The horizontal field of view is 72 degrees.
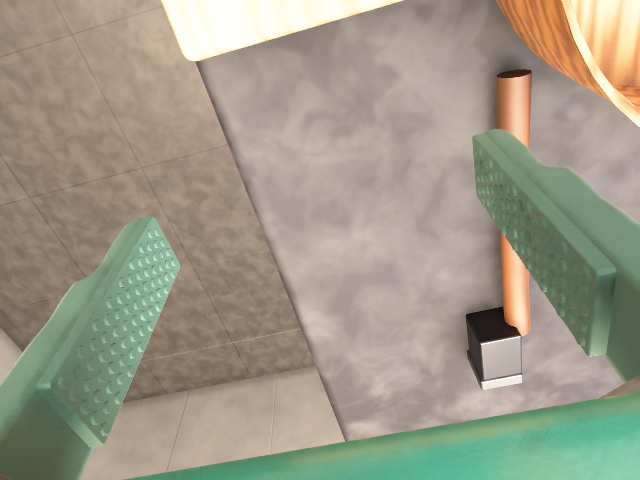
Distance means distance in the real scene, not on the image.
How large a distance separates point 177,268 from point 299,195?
0.176m

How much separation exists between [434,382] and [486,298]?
112 millimetres

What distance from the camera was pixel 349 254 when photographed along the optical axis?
35.1 cm

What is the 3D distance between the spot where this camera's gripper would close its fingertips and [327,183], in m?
0.174

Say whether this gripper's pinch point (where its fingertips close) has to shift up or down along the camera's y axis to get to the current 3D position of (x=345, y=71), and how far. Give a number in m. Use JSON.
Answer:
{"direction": "up", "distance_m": 0.095}

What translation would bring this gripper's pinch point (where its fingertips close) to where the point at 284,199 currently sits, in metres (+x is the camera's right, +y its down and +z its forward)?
(-0.024, -0.019, 0.178)

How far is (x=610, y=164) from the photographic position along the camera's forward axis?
31.2 cm

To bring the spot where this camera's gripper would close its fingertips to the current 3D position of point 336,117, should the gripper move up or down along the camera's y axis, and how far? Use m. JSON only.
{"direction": "up", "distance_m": 0.070}

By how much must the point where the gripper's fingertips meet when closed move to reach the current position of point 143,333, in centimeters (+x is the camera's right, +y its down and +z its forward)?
(-4.8, 3.8, -2.2)

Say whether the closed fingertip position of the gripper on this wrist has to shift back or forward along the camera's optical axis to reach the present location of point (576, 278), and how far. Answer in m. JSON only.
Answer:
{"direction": "back", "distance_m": 0.062}

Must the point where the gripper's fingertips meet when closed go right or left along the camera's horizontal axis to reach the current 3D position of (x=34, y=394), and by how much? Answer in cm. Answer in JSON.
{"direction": "left", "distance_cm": 5.6}

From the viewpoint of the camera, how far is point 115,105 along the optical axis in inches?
44.22

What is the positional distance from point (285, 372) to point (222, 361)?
24.0cm

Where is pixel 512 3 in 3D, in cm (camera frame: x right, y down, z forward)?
(9.9, -12.1, 22.5)

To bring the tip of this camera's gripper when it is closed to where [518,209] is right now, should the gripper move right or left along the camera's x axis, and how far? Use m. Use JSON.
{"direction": "right", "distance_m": 0.049}

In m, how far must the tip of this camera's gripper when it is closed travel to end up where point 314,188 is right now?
0.175

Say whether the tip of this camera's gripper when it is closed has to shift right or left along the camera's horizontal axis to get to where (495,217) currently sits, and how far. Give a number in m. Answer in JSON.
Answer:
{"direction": "right", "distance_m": 0.052}

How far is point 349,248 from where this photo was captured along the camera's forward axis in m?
0.348

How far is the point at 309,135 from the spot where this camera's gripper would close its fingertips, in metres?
0.163

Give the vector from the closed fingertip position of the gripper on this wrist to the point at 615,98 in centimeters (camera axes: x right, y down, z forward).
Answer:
(12.1, -4.6, 3.1)
